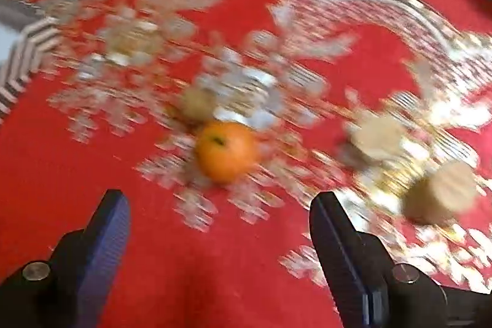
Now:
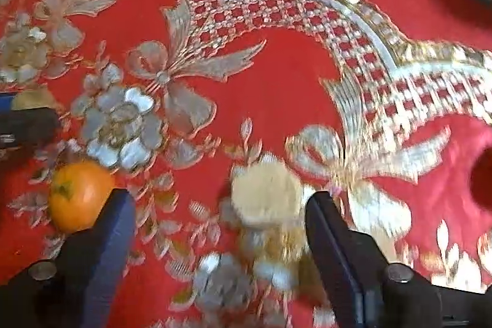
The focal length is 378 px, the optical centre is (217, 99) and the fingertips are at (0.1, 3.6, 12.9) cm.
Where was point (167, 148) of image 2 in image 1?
[290, 112]
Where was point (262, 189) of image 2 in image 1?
[380, 135]
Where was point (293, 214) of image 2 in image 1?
[402, 153]
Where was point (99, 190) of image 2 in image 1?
[248, 140]
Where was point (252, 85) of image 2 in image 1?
[350, 64]
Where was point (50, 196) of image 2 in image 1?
[203, 148]
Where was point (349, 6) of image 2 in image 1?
[414, 8]
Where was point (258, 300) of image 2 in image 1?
[375, 224]
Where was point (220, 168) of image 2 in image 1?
[336, 124]
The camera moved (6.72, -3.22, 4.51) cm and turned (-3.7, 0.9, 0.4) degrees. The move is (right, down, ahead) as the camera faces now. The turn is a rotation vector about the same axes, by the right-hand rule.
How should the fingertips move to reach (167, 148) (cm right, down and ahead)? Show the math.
In image 1: (290, 112)
Lens distortion: small
Corrected for the turn = (290, 112) rotated by (3.7, -0.9, -0.4) degrees = (284, 87)
Disparity in x = 284 - 167 = 117 px
Pixels from centre = 284 - 217 = 67 px
Depth = (focal length * move right - pixels from centre * move ahead) / disparity = (378 * 6.72 - 67 * 4.51) / 117 = (2540.16 - 302.17) / 117 = 2237.99 / 117 = 19.1 cm
Right of the camera = (x - centre x) * depth / focal length = (167 - 217) * 19.1 / 378 = -2.5 cm
Down from the camera = (y - centre y) * depth / focal length = (148 - 99) * 19.1 / 378 = 2.5 cm
Offset = (right, down, depth) - fingertips = (-2.5, 2.5, 19.1) - (0.1, 3.6, 12.9) = (-2.6, -1.1, 6.2) cm
Between the fingers? no
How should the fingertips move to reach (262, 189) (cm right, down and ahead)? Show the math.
In image 1: (380, 135)
Lens distortion: too large to triangulate
Estimated depth: about 15.4 cm
Right of the camera = (x - centre x) * depth / focal length = (262 - 217) * 15.4 / 378 = 1.8 cm
Down from the camera = (y - centre y) * depth / focal length = (189 - 99) * 15.4 / 378 = 3.7 cm
Offset = (right, down, depth) - fingertips = (1.8, 3.7, 15.4) - (0.1, 3.6, 12.9) = (1.7, 0.1, 2.5) cm
Between the fingers? no
